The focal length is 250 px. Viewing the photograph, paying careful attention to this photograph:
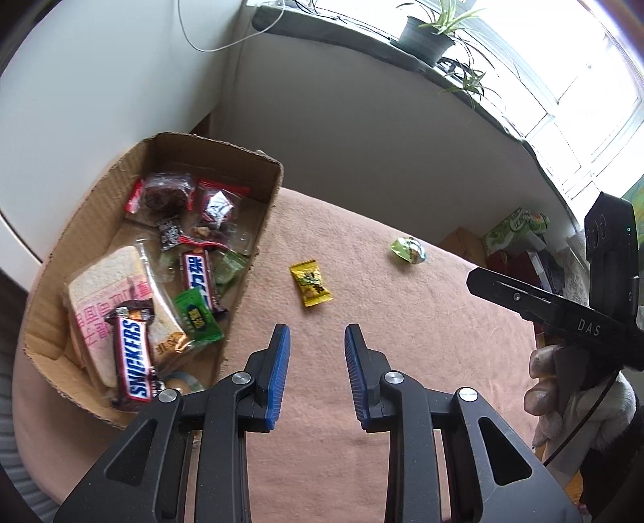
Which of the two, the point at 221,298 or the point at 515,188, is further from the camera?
the point at 515,188

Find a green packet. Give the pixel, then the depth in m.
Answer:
[197,314], 0.173 m

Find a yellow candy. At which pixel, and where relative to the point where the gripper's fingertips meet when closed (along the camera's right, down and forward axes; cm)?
(310, 283), offset (-0.6, -1.9, 11.4)

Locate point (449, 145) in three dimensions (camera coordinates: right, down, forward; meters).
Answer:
(0.388, -0.361, 0.586)

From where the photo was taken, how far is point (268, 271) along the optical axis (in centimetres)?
24.3

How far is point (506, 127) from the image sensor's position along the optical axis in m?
0.484

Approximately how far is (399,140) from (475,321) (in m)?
0.536

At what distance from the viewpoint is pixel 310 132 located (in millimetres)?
632

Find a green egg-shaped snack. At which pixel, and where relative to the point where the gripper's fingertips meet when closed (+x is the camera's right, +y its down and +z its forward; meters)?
(407, 250), offset (0.117, -0.058, 0.174)

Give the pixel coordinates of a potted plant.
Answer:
(426, 36)

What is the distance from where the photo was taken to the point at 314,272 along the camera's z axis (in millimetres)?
254

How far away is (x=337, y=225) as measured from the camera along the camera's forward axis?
302 millimetres

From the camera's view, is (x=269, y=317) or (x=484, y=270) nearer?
(x=484, y=270)

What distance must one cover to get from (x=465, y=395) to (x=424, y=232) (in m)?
0.980

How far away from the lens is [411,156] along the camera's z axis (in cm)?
65.3

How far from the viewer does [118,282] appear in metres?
0.147

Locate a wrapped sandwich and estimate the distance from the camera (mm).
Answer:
[105, 281], 145 mm

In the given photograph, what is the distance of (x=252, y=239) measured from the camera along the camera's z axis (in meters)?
0.248

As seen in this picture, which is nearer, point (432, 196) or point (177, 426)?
point (177, 426)

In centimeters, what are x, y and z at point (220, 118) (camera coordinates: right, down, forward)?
(-29.0, -45.0, 60.7)

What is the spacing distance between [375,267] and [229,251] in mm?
170

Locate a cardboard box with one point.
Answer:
(266,207)

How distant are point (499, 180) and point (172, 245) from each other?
91.7 centimetres
